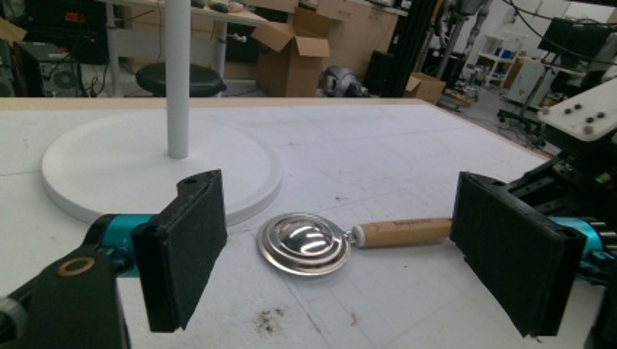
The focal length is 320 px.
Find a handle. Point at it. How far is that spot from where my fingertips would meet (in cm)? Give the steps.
Where the fingertips would meet: pixel (335, 195), depth ≈ 11.4 cm
Handle: pixel (403, 231), depth ≈ 26.9 cm
Ahead = object depth - fingertip depth = 26.9 - 11.4 = 15.5 cm
Right of the fingertips ≈ 7.2 cm
Down from the fingertips ≈ 4.2 cm
Distance = sqrt(ahead^2 + right^2 + down^2) = sqrt(15.5^2 + 7.2^2 + 4.2^2) = 17.6 cm
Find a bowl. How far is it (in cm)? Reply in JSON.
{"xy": [303, 243], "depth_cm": 25.3}
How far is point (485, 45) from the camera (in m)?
4.689
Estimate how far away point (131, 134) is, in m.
0.328
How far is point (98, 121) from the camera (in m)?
0.337
